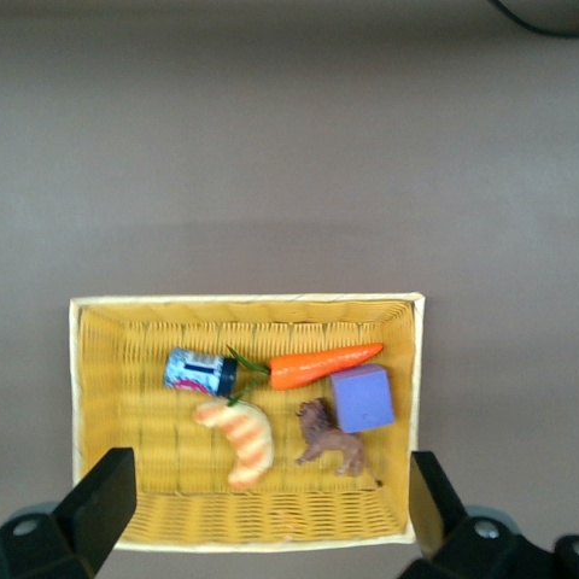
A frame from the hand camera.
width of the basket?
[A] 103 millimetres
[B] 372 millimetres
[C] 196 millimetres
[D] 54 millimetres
B
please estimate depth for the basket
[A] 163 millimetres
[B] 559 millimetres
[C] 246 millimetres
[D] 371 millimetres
B
